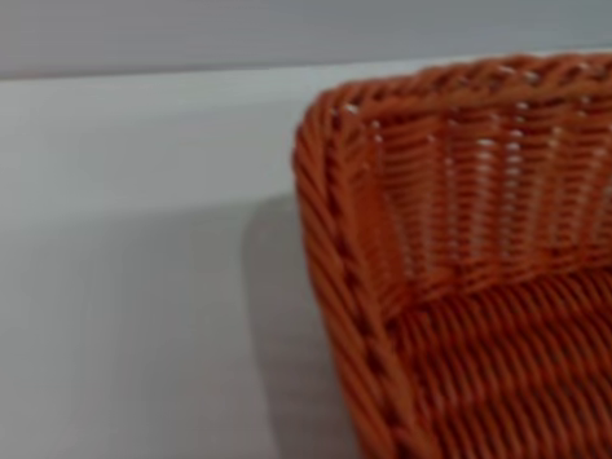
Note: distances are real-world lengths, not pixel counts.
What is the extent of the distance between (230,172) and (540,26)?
0.258 meters

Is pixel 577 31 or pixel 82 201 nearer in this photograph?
pixel 82 201

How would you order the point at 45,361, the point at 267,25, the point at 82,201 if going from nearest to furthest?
the point at 45,361, the point at 82,201, the point at 267,25

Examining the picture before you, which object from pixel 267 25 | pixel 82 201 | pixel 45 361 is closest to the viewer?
pixel 45 361

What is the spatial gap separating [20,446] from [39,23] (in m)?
0.264

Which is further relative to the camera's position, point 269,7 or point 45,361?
point 269,7

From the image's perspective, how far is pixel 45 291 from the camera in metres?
0.404

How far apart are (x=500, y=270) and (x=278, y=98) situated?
0.625ft

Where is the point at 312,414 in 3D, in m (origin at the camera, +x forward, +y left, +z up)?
(0.378, -0.003, -0.088)

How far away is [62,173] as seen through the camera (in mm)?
459

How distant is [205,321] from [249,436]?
0.066m

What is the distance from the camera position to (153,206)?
1.480 feet

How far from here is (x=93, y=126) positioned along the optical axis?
48.9 cm

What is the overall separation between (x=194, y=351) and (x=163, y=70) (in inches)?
8.82

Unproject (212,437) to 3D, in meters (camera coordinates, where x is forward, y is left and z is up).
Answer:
(0.364, 0.043, -0.096)

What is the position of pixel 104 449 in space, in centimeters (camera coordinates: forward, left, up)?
(35.4, 9.1, -9.9)

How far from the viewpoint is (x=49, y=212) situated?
439mm

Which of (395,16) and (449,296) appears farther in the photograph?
(395,16)

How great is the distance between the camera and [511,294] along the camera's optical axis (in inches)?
16.93

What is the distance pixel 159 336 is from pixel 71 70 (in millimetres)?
217

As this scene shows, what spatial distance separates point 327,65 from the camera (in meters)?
0.559

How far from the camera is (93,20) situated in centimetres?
48.9

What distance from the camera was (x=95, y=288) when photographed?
16.09 inches
